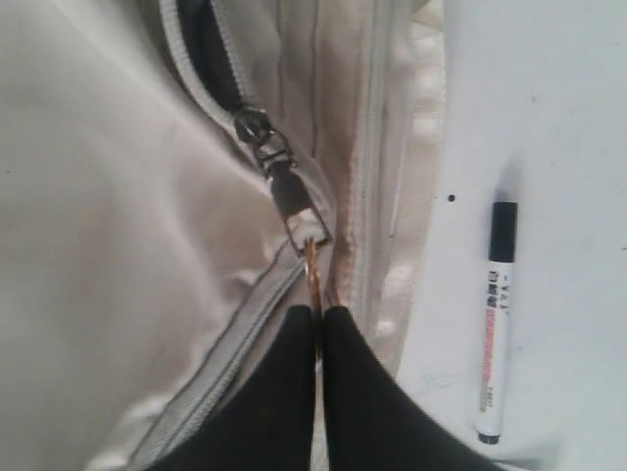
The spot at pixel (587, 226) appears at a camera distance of 28.1 cm.
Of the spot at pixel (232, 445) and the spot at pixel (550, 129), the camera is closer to the spot at pixel (232, 445).
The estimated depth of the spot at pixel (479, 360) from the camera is 27.8 cm.
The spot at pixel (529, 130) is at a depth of 27.6 cm.
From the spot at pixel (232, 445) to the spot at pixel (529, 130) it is 26.2 cm.
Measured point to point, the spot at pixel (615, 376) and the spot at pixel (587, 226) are 9.1 cm apart.
